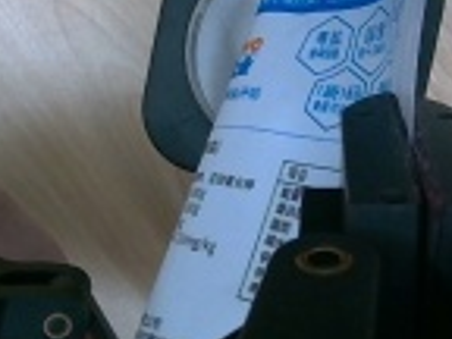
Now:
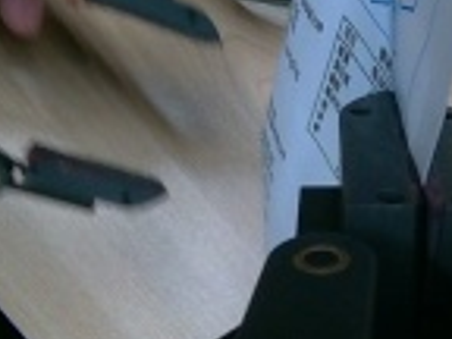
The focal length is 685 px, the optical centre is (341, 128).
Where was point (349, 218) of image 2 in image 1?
on the gripper
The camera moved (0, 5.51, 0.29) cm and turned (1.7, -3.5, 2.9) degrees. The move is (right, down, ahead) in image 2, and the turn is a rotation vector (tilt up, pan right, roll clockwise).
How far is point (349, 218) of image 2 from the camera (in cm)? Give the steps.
Match in image 1: it moves with the camera, so can't triangulate
Depth by eye ≈ 8.0 cm
